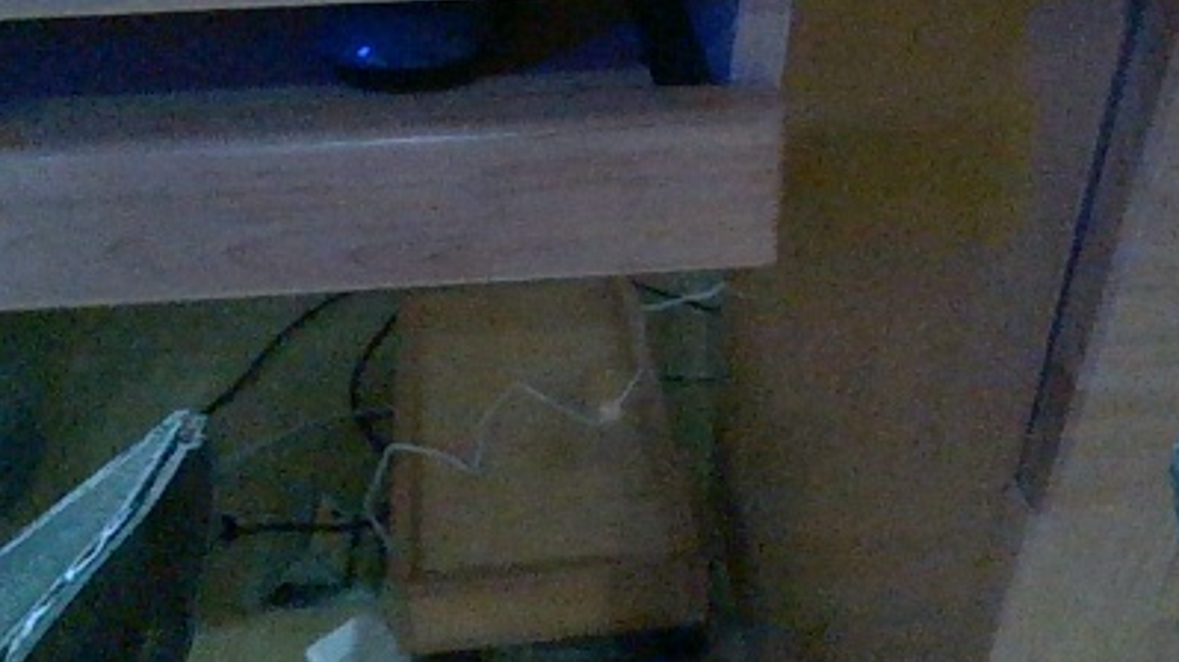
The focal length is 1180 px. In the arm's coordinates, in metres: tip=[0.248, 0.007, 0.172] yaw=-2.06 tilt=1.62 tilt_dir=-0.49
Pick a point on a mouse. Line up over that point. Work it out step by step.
Mouse: at (406, 42)
Spot straight below the gripper: (680, 560)
Offset right in the picture ≈ -0.054 m
Offset up in the picture ≈ 0.197 m
Picture right, in the arm's axes = (cos(yaw), sin(yaw)) = (cos(-2.06), sin(-2.06)) = (-0.470, -0.883)
Picture up, in the arm's axes = (-sin(yaw), cos(yaw)) = (0.883, -0.470)
Move = offset right × picture right + offset up × picture up = -0.054 × (-0.470, -0.883) + 0.197 × (0.883, -0.470) = (0.199, -0.045) m
Goal = tip + move = (0.248, 0.007) + (0.199, -0.045) = (0.447, -0.038) m
Distance to move = √(0.199² + (-0.045)²) = 0.204 m
Already lined up (within 0.02 m)? 0.204 ≥ 0.02, so no
